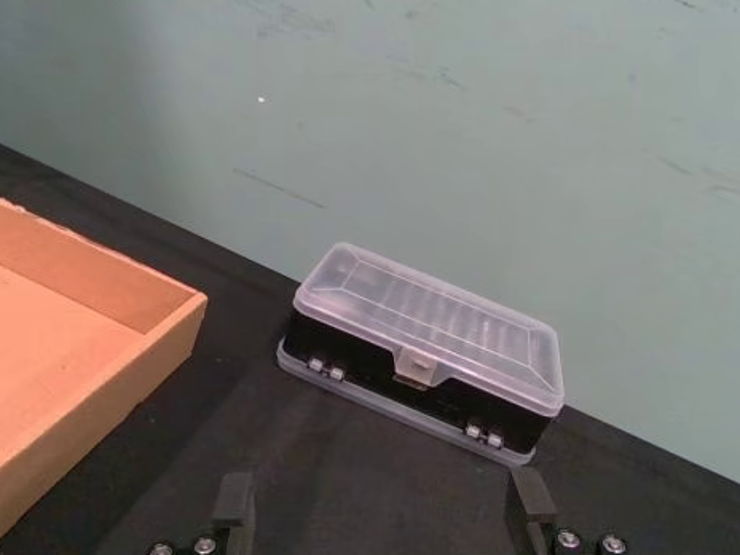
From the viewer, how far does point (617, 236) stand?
64.2 cm

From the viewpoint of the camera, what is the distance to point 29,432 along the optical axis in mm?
207

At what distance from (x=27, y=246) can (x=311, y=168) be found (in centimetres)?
40.6

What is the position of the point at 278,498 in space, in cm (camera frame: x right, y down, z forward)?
(-4.1, 9.8, 27.8)

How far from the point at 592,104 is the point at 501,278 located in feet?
0.656

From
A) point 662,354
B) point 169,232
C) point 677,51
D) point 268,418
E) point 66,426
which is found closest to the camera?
point 66,426

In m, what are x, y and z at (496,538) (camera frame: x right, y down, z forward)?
(0.060, 0.125, 0.305)

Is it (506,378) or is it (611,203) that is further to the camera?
(611,203)

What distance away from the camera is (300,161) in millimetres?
712

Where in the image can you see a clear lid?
[425,350]

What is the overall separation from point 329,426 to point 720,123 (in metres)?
0.472

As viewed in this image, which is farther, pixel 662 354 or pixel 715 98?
pixel 662 354

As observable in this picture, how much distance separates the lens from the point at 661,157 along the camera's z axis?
1.981 feet

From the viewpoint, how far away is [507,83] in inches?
24.36

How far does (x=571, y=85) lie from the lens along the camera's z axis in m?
0.603

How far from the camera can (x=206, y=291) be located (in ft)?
1.333

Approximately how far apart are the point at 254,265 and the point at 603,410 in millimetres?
464

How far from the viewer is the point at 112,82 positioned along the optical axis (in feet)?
2.444
